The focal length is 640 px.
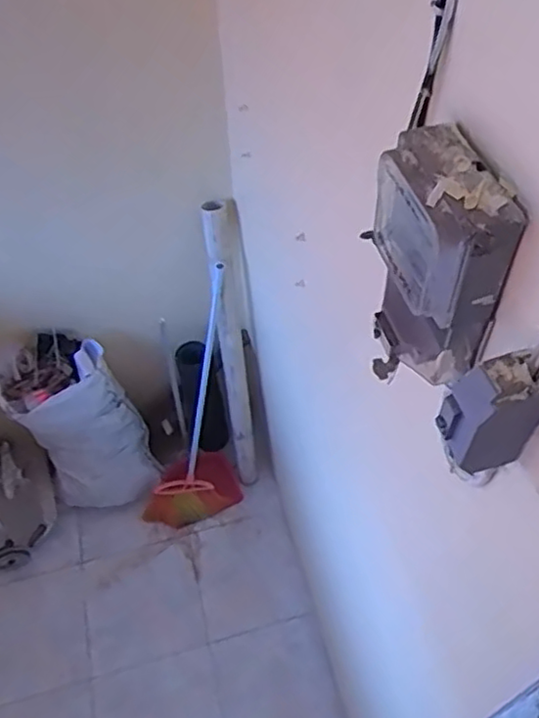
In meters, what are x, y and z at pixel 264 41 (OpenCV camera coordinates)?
(-0.011, -0.713, 1.416)

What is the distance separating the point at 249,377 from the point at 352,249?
2.433 feet

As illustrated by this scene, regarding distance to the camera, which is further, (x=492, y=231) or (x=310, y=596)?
(x=310, y=596)

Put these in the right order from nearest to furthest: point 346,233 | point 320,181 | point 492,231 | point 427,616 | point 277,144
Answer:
point 492,231 → point 277,144 → point 320,181 → point 346,233 → point 427,616

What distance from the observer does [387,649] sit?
2423 millimetres

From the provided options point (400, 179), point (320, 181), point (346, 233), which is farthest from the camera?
point (346, 233)

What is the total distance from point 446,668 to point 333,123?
1.934m

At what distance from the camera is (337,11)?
1467mm

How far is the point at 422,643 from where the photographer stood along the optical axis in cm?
241.4

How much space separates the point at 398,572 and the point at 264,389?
87.7cm

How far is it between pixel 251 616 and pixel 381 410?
940 millimetres

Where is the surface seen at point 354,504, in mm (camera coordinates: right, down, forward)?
(342, 581, 2592)

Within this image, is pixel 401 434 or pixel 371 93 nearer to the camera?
pixel 371 93

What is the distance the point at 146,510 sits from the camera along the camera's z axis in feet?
9.241

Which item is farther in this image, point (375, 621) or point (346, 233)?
point (375, 621)

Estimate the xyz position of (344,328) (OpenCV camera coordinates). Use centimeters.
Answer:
(27.7, -11.4, 234.7)

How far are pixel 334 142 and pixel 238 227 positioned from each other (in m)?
0.431

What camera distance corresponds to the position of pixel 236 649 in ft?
8.124

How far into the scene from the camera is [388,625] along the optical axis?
245.3 cm

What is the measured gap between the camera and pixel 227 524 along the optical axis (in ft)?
9.057

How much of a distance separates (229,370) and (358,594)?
3.268 ft

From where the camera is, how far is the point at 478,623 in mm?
2383

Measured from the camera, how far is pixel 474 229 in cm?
46.2
